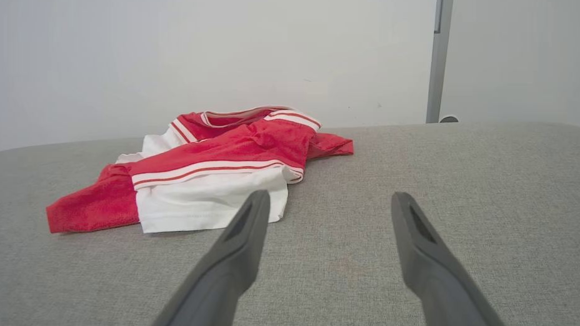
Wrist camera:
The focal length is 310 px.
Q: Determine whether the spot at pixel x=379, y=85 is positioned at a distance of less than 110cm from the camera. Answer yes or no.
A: yes
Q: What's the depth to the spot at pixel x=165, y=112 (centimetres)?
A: I'd estimate 73.7cm.
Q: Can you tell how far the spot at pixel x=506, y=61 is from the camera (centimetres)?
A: Depth: 57.5cm.
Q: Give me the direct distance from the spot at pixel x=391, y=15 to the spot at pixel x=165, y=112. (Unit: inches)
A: They're about 20.7in apart.
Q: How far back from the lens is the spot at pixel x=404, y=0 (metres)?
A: It's 0.541m away.
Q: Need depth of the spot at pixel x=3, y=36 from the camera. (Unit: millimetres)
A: Roughly 712mm.
